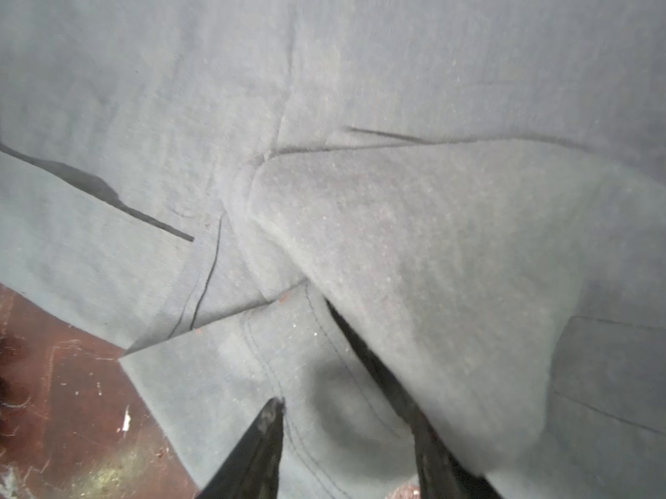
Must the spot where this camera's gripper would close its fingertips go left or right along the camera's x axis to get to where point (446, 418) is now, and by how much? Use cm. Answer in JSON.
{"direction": "right", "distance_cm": 3.0}

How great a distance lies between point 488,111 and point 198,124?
0.161 metres

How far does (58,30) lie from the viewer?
0.213m

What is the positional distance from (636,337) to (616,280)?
0.022 meters

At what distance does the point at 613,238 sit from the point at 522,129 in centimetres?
5.5

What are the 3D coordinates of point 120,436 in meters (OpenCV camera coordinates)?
(-0.130, 0.107, 0.177)

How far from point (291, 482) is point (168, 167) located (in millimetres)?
173

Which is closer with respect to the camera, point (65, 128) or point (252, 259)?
point (252, 259)

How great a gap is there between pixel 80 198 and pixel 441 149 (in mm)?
220

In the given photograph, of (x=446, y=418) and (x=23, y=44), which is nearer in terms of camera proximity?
(x=446, y=418)

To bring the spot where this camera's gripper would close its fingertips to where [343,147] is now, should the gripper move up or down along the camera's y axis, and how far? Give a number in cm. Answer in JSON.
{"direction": "up", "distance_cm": 9.9}

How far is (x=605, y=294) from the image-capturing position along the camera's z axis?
106 mm

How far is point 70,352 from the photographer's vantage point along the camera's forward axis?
19.4 centimetres

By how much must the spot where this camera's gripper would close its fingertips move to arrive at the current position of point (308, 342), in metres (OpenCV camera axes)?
(-0.013, -0.015, 0.021)

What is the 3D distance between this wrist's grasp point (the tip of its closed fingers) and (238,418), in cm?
6.1

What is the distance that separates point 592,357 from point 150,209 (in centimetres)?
23.7

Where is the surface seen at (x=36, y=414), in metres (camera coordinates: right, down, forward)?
(-0.200, 0.105, 0.197)

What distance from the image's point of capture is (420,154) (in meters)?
0.115

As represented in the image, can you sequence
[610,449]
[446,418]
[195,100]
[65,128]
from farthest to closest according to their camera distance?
[65,128] → [195,100] → [610,449] → [446,418]

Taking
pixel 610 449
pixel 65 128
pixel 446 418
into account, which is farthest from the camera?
pixel 65 128

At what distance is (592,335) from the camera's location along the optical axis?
10.9 centimetres

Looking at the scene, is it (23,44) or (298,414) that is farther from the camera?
(23,44)

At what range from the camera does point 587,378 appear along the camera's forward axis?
0.357 ft

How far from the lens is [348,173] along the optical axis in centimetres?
11.3

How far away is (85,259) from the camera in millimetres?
186

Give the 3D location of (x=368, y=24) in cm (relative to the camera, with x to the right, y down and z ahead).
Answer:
(1.9, -10.8, 14.4)

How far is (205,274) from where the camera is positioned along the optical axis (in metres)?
0.159
